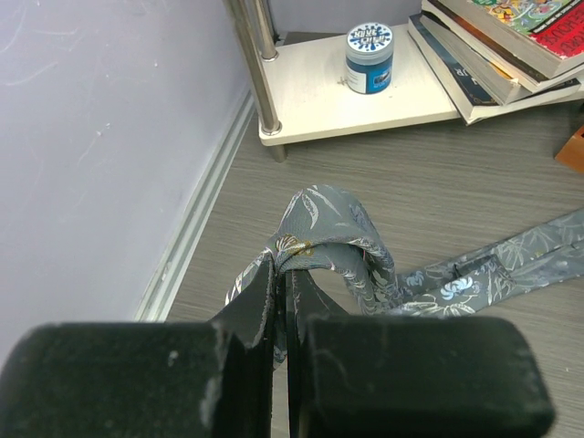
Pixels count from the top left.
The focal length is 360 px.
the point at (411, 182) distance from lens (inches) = 19.9
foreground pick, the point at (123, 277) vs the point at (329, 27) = point at (123, 277)
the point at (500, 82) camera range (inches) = 16.7
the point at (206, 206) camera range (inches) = 22.0
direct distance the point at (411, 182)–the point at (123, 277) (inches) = 16.8
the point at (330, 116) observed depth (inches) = 20.0
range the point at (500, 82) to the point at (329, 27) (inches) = 14.9
